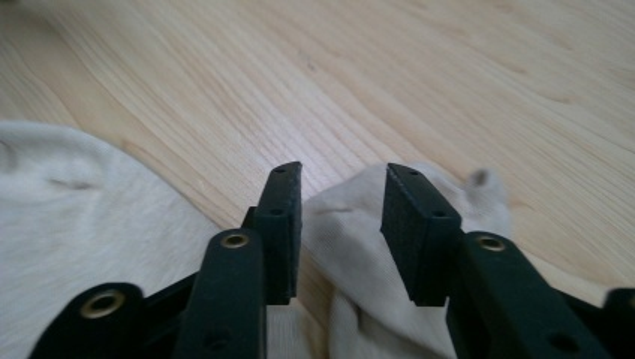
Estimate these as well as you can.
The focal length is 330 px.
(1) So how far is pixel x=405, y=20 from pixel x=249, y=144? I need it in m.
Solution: 0.151m
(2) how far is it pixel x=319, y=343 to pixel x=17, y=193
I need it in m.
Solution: 0.133m
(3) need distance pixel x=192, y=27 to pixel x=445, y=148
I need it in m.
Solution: 0.164m
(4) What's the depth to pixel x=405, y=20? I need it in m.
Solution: 0.227m
